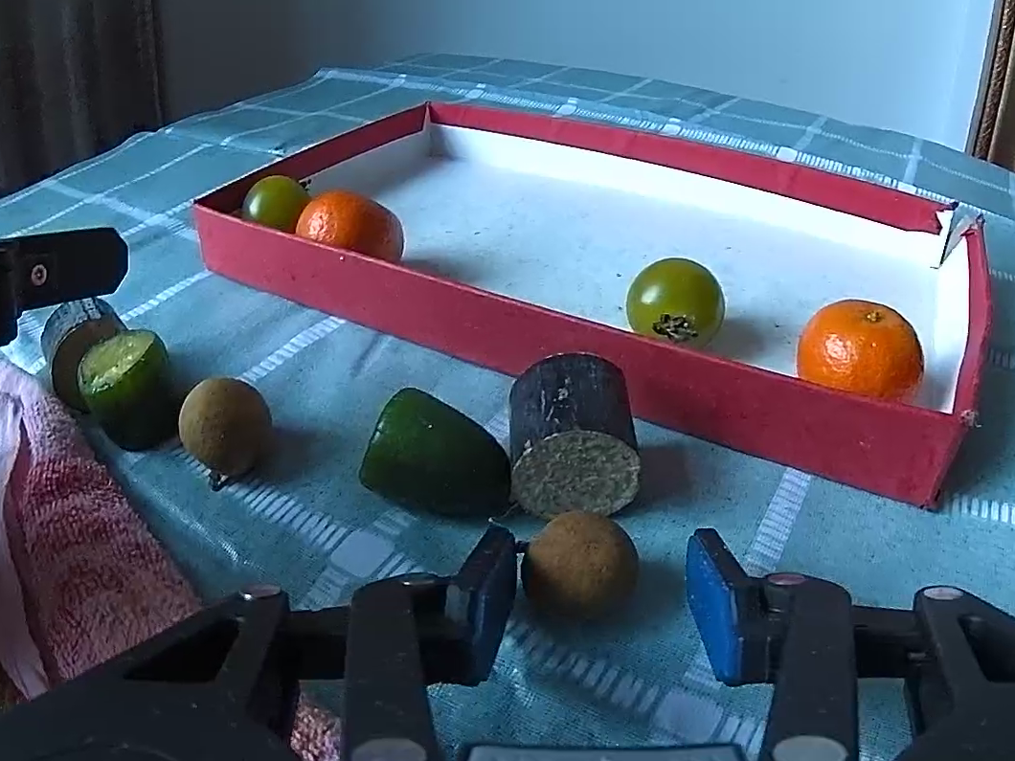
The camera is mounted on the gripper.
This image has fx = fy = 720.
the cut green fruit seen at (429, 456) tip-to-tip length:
4 cm
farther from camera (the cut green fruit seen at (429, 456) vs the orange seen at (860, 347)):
The orange
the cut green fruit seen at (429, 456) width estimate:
3 cm
